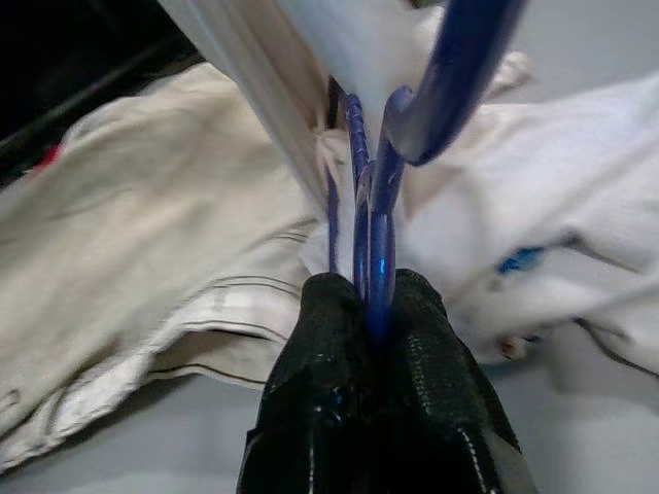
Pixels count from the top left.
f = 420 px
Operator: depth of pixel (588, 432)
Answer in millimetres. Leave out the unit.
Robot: 151
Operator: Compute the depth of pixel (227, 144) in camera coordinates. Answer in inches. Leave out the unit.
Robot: 12.9
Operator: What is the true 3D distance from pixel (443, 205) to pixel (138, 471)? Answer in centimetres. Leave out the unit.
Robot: 19.5
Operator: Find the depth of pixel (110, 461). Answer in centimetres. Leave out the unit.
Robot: 21.4
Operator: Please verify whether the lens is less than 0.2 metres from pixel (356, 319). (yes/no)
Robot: Yes
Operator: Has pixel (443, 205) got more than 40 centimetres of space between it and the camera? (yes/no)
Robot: No
